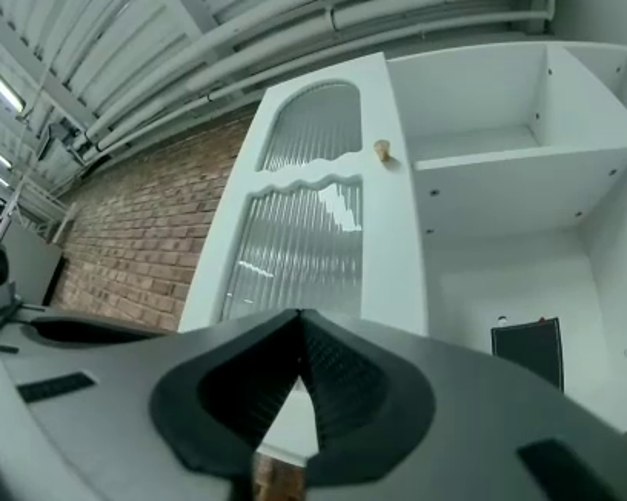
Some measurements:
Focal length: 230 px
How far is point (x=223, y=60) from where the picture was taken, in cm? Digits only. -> 89.0
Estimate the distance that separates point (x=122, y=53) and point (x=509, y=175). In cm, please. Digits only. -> 234.9
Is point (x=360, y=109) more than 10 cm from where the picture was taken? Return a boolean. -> true
